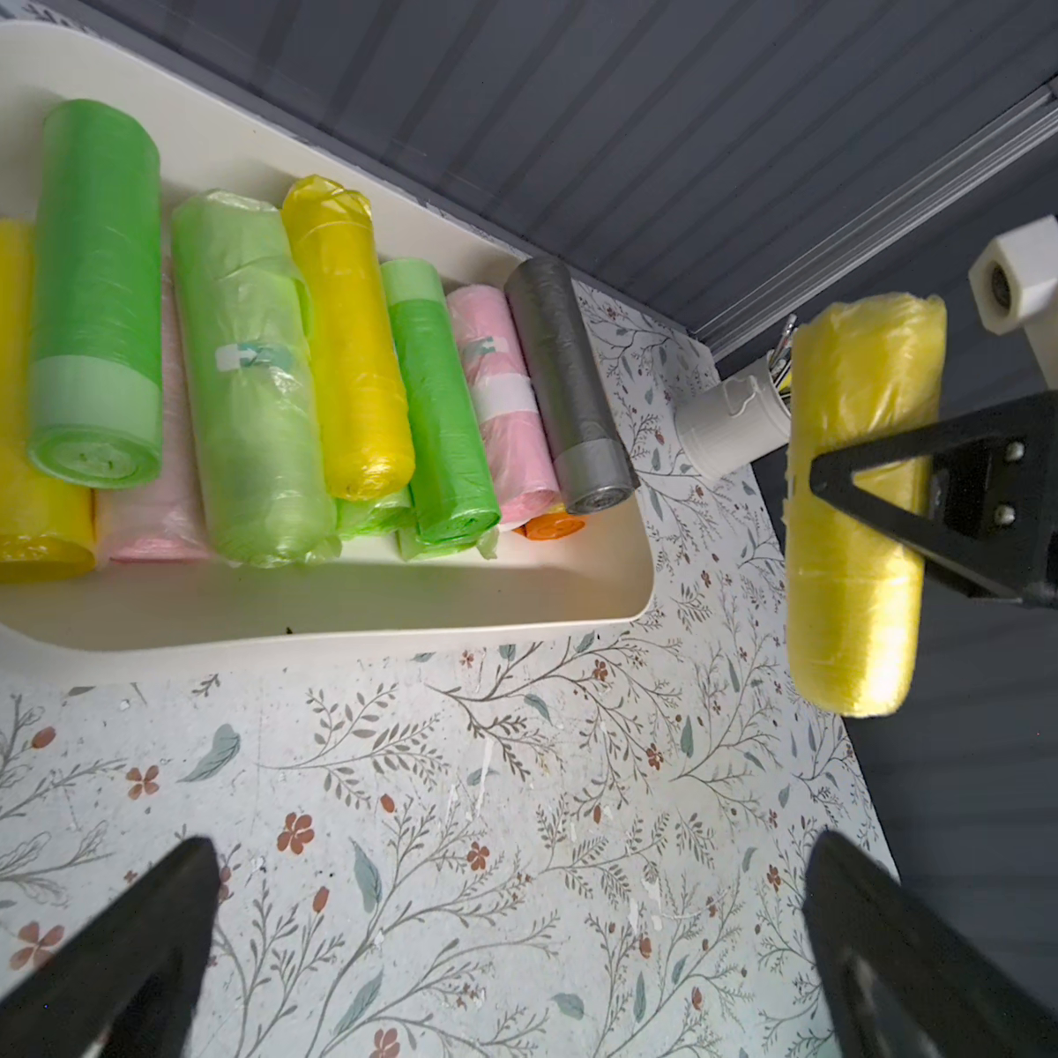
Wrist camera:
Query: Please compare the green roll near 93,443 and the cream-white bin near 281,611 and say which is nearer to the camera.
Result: the green roll
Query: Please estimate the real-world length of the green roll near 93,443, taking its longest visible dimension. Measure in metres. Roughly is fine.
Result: 0.15 metres
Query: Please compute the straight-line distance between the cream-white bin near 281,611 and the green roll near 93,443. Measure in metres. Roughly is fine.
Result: 0.11 metres
